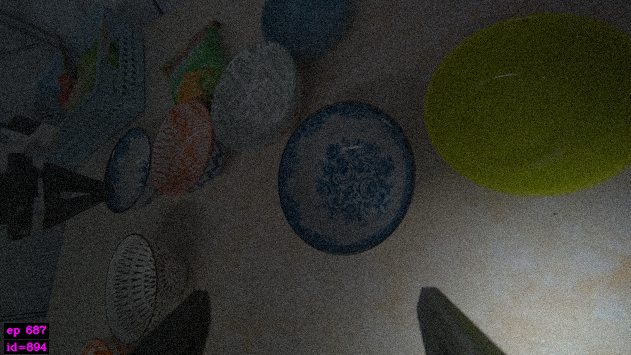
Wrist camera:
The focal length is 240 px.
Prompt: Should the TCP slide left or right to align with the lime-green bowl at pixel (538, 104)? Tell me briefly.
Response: Hmm, right.

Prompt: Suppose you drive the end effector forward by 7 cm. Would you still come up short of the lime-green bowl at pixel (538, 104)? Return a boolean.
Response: true

